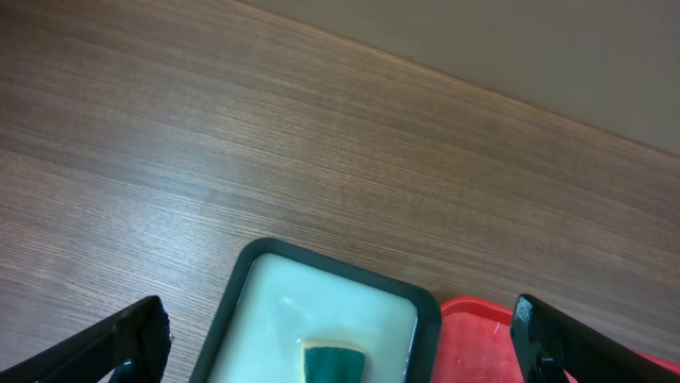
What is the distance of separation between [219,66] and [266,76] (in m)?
0.056

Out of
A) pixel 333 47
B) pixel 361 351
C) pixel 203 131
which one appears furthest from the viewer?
pixel 333 47

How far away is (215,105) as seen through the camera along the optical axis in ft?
1.277

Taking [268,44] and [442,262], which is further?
[268,44]

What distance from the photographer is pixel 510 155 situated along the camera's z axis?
0.418 meters

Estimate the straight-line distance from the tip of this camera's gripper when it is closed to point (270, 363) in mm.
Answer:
251

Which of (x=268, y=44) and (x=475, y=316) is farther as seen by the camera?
(x=268, y=44)

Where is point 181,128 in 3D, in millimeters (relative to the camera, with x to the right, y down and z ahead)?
(-174, -70, 375)

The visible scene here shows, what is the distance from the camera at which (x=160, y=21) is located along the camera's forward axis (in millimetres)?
416

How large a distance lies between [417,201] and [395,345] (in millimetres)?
149

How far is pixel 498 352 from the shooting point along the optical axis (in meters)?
0.337

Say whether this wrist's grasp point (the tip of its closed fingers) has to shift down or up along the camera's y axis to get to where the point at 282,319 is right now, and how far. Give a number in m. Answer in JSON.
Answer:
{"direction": "down", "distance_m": 0.085}

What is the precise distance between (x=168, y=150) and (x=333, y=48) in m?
0.233

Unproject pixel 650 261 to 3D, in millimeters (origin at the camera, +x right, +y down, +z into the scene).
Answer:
(360, 80, 396)

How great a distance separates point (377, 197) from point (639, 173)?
34.6 centimetres

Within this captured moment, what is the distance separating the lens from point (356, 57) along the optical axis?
0.436 m

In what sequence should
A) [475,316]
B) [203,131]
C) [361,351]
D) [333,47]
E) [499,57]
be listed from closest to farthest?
[361,351] → [475,316] → [203,131] → [499,57] → [333,47]

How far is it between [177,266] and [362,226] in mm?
186

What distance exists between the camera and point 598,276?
0.381 m

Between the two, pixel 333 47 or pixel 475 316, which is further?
pixel 333 47

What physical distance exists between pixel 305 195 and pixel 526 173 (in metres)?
0.266

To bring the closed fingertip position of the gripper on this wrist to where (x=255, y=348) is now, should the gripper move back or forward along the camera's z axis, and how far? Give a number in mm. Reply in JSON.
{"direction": "forward", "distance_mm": 215}

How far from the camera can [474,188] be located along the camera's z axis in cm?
39.7

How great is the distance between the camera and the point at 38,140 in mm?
350

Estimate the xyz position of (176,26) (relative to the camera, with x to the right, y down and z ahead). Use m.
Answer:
(-0.200, -0.203, 0.418)

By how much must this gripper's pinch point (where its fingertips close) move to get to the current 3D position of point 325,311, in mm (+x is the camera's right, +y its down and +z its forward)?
(-14, 79, 233)

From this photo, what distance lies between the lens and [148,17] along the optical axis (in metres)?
0.416
